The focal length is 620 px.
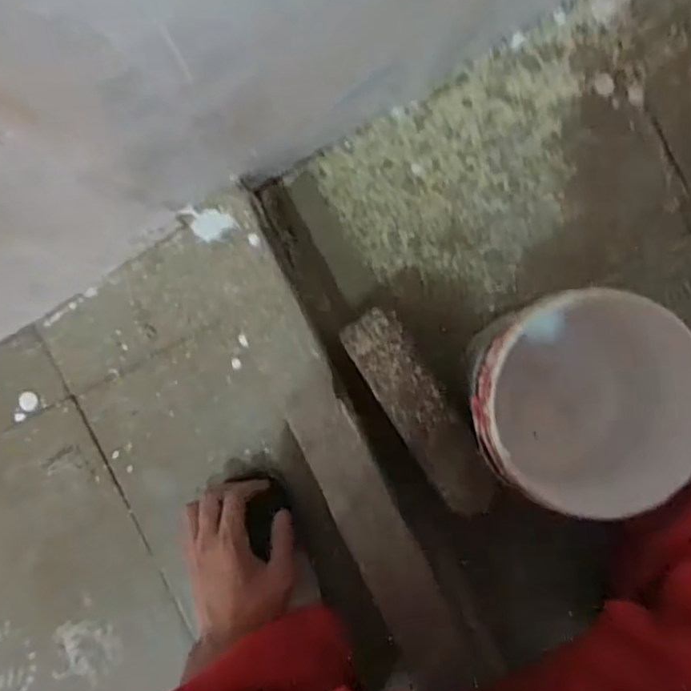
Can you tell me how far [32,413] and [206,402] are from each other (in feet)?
0.583

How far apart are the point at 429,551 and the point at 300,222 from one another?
0.356 m

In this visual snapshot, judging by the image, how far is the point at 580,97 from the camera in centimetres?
64.9

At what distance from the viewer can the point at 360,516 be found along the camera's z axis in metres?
0.576

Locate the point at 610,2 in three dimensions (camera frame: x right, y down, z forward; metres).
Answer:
(0.284, -0.366, 0.647)

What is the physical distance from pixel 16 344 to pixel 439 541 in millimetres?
462

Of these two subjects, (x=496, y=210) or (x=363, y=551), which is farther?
(x=496, y=210)

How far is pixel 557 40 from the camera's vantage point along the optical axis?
645 mm

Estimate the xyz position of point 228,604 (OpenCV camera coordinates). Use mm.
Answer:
(-101, 225, 545)

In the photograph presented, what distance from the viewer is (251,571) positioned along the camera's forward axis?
0.550 m

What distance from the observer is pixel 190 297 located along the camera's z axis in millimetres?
637

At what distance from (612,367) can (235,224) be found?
402 mm

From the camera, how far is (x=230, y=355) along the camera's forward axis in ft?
2.093

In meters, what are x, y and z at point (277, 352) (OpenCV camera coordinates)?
(-0.062, 0.007, 0.580)

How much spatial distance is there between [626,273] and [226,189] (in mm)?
429

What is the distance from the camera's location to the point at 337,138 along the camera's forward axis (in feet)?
2.137

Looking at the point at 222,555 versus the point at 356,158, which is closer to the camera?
the point at 222,555

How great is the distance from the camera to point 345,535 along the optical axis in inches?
22.90

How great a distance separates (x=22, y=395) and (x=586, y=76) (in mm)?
676

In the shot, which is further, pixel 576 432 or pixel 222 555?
pixel 576 432

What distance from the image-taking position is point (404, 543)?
1.861 ft
